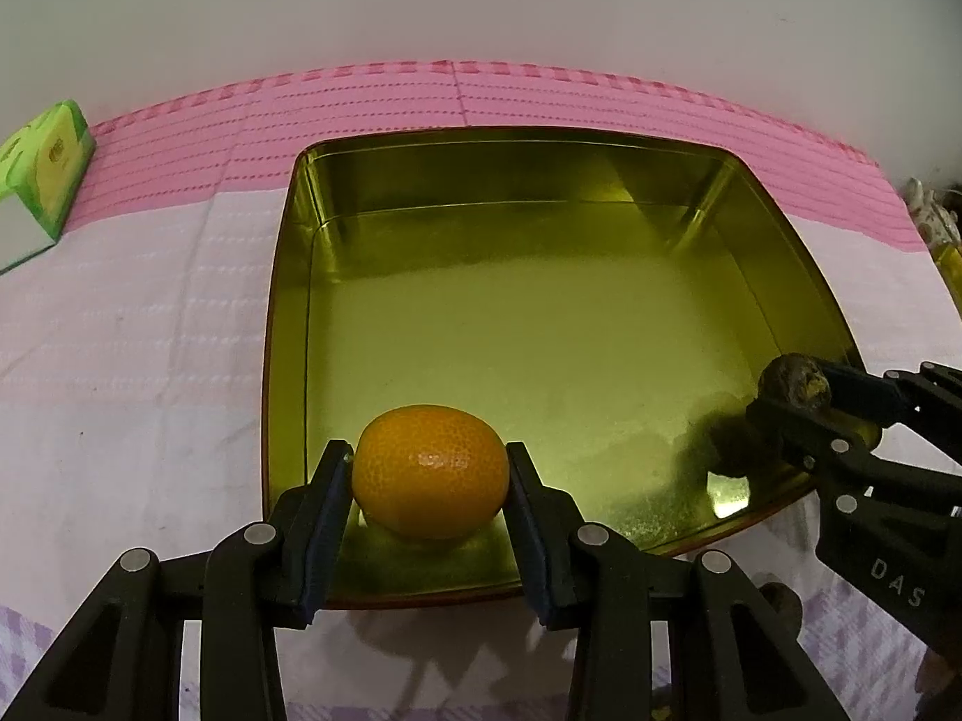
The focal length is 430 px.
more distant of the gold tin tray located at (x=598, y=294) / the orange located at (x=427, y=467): gold tin tray
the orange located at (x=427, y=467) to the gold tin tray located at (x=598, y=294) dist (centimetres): 13.3
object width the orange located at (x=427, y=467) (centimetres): 3.9
